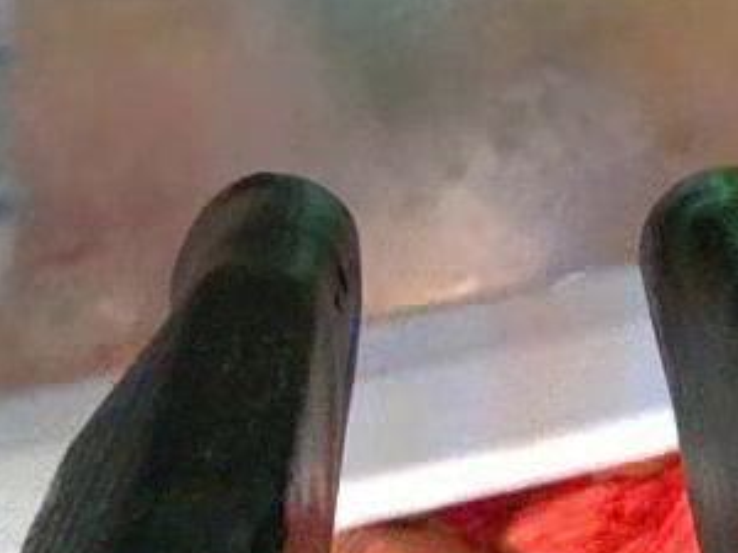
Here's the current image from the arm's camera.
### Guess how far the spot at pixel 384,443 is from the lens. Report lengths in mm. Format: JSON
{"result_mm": 158}

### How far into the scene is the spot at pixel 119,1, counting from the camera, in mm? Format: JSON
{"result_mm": 273}

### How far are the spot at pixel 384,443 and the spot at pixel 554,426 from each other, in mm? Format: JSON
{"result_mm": 27}

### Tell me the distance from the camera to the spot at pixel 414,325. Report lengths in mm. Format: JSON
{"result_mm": 174}

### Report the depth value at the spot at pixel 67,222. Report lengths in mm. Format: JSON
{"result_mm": 205}

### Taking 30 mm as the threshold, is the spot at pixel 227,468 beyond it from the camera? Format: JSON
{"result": true}

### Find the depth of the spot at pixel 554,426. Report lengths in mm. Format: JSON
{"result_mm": 157}

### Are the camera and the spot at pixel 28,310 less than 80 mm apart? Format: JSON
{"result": false}

